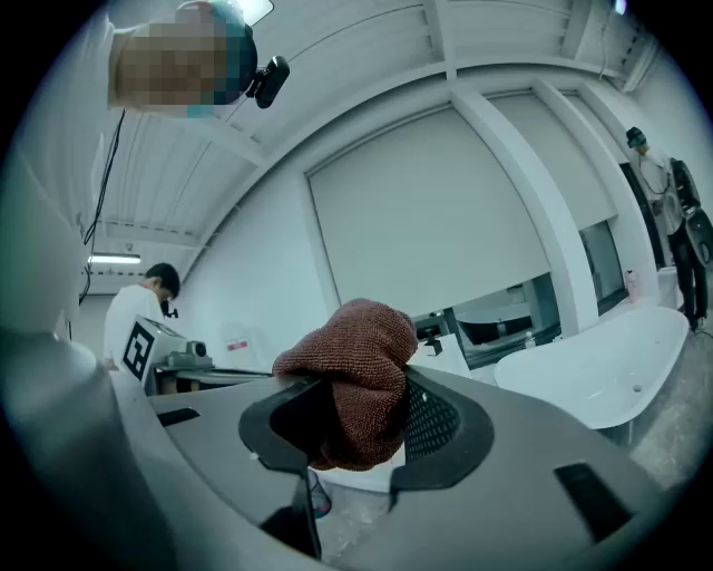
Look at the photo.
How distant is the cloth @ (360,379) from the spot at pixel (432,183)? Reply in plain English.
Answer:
Approximately 130.6cm.
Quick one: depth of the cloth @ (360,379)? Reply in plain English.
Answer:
8.2cm from the camera.
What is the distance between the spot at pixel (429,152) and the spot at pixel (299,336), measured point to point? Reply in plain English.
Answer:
175.4cm
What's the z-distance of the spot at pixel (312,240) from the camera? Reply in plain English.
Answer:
The spot at pixel (312,240) sits about 132.8cm away.
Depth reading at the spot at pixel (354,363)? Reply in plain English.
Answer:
Depth: 8.2cm.
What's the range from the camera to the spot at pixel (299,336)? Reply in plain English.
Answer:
I'd say 130.6cm.
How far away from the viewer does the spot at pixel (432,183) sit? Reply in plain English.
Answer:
Around 102.8cm.
